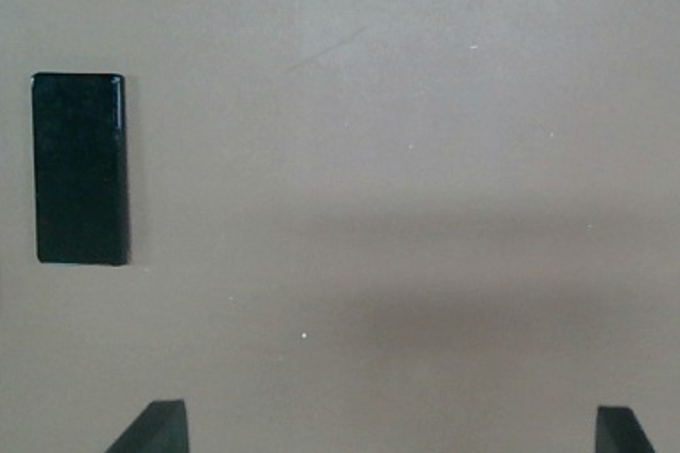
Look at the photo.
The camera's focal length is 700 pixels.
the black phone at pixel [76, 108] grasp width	7 centimeters
